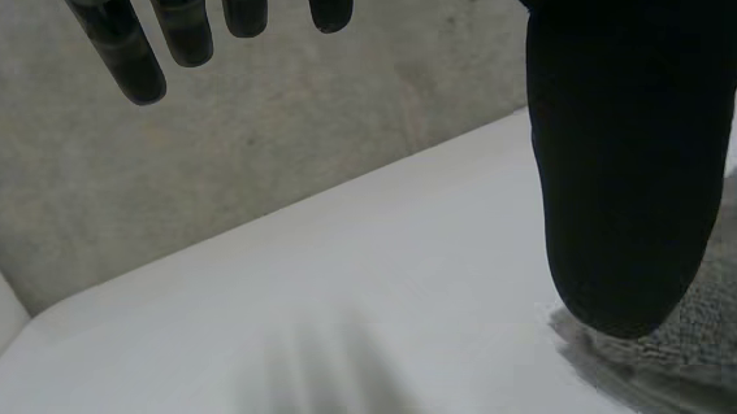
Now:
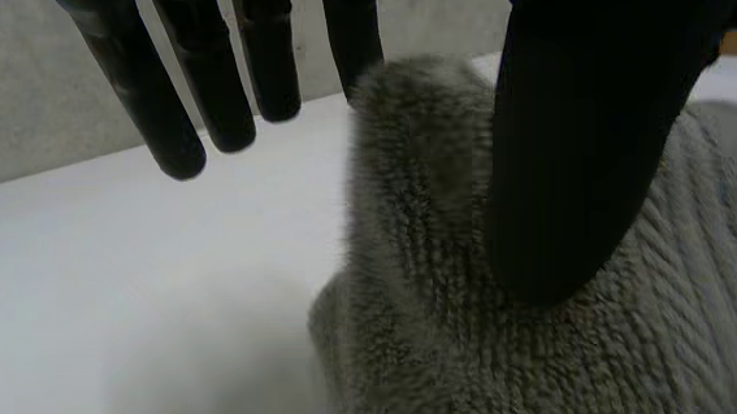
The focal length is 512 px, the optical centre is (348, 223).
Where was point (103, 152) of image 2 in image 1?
[367, 170]
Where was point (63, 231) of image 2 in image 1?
[375, 238]
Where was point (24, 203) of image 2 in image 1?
[322, 218]
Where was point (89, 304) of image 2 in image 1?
[444, 295]
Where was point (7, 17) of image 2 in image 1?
[293, 64]
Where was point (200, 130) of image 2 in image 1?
[450, 140]
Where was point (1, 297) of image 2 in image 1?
[358, 293]
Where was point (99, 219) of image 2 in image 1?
[403, 226]
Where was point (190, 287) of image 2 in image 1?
[539, 276]
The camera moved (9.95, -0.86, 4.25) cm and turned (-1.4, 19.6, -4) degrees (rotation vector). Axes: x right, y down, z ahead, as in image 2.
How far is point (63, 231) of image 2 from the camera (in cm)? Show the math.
Same point in image 1: (375, 238)
Lens distortion: small
With the camera's turn undone = (375, 238) rotated by (1.4, -19.6, 4) degrees = (195, 221)
Parallax in x = 195 - 63 = 132 px
Pixels from centre = 195 - 348 = -153 px
Depth = (focal length * move right - pixels from centre * move ahead) / parallax = (512 * 9.95 - (-153) * 4.25) / 132 = (5094.4 - (-650.25)) / 132 = 5744.65 / 132 = 43.5 cm
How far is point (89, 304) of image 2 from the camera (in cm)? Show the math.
Same point in image 1: (444, 295)
Lens distortion: small
With the camera's turn undone = (444, 295) rotated by (1.4, -19.6, 4) degrees = (262, 282)
Parallax in x = 262 - 89 = 173 px
Pixels from centre = 262 - 348 = -86 px
Depth = (focal length * move right - pixels from centre * move ahead) / parallax = (512 * 9.95 - (-86) * 4.25) / 173 = (5094.4 - (-365.5)) / 173 = 5459.9 / 173 = 31.6 cm
